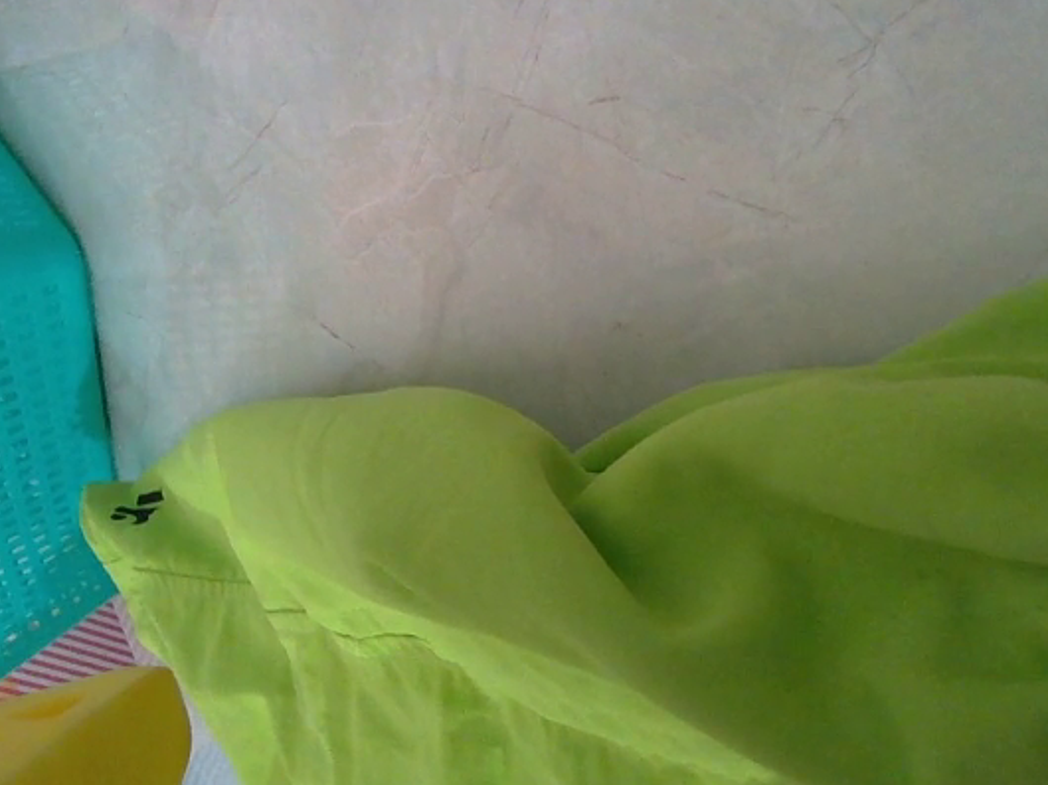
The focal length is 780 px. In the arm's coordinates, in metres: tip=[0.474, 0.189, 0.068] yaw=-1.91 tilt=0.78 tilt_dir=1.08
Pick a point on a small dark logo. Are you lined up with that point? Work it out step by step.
Small dark logo: pixel (137, 511)
Going straight down, the gripper lands at: (644, 652)
Offset right in the picture ~ -0.315 m
Offset up in the picture ~ -0.099 m, ignoring height (the point only appears above the landing spot because of the viewpoint)
Picture right, in the arm's axes = (cos(yaw), sin(yaw)) = (cos(-1.91), sin(-1.91)) = (-0.333, -0.943)
Picture up, in the arm's axes = (-sin(yaw), cos(yaw)) = (0.943, -0.333)
Move = offset right * picture right + offset up * picture up = -0.315 * (-0.333, -0.943) + (-0.099) * (0.943, -0.333) = (0.012, 0.330) m
Goal = tip + move = (0.474, 0.189) + (0.012, 0.330) = (0.486, 0.519) m
Distance to move = sqrt(0.012**2 + 0.330**2) = 0.330 m
Lined up (within 0.02 m)? 0.330 >= 0.02, so no
